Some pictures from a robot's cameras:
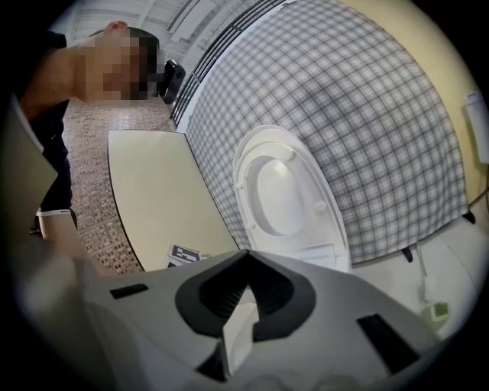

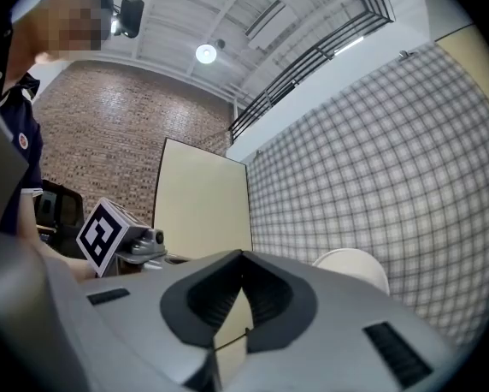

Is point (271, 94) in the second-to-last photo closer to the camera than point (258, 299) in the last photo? no
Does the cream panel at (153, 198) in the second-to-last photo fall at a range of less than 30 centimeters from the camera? no
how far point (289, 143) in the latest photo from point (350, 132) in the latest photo about 37.7 centimeters
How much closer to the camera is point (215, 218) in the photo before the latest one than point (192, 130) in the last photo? 113.1 centimeters
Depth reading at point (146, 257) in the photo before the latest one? about 59.7 centimeters
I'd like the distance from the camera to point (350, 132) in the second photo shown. about 47.5 centimeters
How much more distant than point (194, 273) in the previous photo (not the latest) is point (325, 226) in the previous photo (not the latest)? about 23.7 centimeters
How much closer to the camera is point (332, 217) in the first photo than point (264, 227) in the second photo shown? 72.2 centimeters
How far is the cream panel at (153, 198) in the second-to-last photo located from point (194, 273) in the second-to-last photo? about 97.8 centimeters
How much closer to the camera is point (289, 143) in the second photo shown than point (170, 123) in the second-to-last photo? 167.0 centimeters
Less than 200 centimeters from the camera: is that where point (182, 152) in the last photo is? yes
